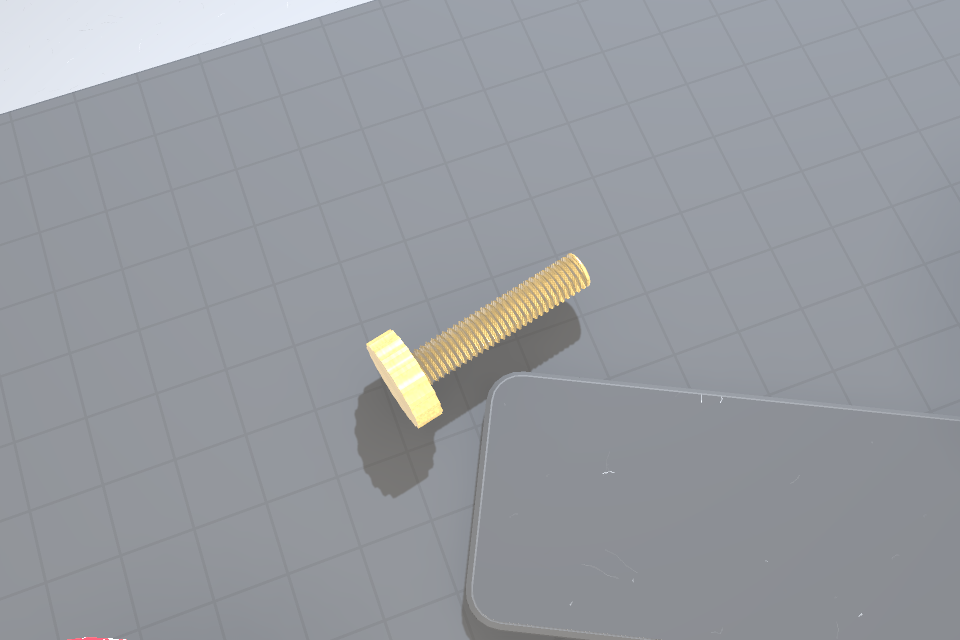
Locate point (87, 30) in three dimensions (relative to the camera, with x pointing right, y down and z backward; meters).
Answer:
(-0.474, -0.350, -1.261)

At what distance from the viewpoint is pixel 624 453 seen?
302mm

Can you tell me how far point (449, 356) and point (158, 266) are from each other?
101mm

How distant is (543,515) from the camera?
29.6 centimetres

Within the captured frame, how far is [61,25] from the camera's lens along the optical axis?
1.263 meters

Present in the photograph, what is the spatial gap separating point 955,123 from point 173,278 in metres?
0.262

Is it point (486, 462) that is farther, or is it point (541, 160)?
point (541, 160)

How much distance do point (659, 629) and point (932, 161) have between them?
180 millimetres

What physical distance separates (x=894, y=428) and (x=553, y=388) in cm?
10.0

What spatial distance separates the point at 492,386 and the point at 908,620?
0.132 meters

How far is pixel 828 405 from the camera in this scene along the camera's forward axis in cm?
30.8

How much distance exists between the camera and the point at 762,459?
30.1cm

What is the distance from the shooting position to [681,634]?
28.5cm

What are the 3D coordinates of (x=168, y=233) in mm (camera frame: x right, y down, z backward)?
(-100, -28, -334)

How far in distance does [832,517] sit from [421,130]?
0.579ft

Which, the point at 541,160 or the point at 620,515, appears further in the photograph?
the point at 541,160

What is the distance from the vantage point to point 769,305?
1.071 feet

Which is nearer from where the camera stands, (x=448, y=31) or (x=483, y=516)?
(x=483, y=516)

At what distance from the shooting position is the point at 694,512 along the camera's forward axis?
0.296 metres

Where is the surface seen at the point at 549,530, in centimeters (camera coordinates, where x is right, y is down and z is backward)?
(2.0, 5.9, -29.4)

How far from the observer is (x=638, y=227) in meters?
0.336
